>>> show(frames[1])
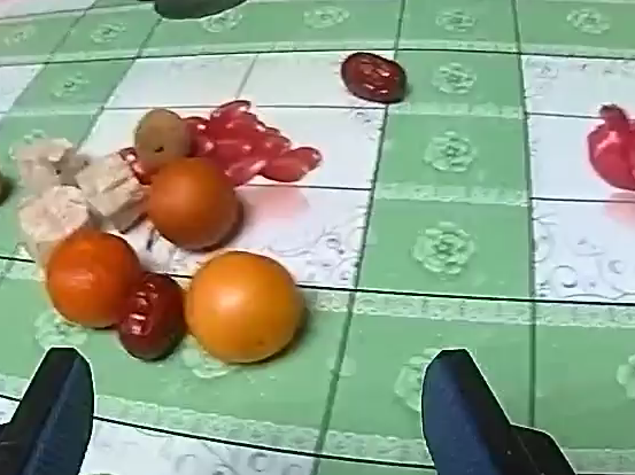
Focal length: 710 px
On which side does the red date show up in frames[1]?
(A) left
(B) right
(A) left
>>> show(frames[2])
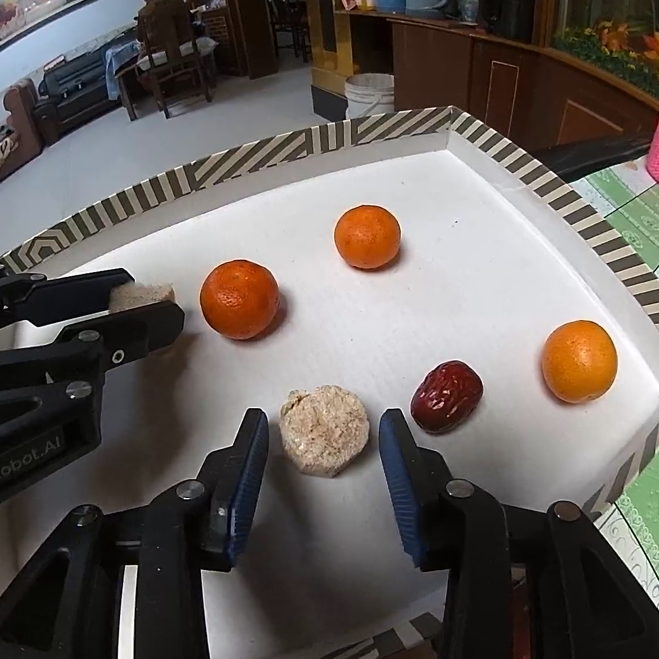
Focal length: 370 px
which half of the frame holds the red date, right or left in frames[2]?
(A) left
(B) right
(B) right
